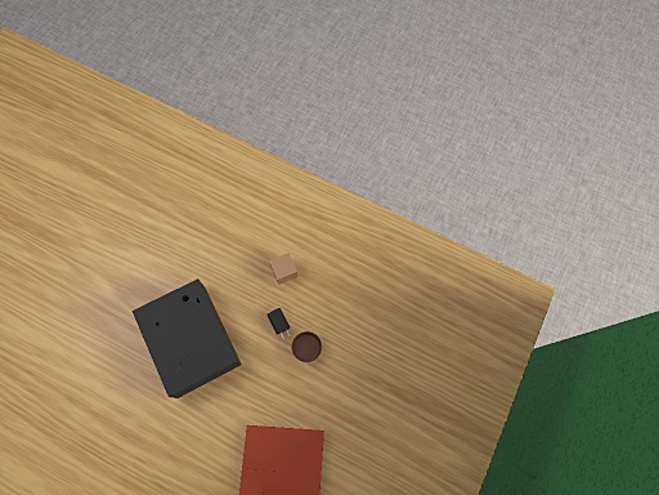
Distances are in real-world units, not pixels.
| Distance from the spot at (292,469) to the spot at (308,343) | 23.3cm |
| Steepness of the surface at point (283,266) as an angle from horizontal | 0° |
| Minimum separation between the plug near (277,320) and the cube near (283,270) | 5.1cm |
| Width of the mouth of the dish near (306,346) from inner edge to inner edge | 5.7cm |
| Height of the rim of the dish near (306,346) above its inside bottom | 2.3cm |
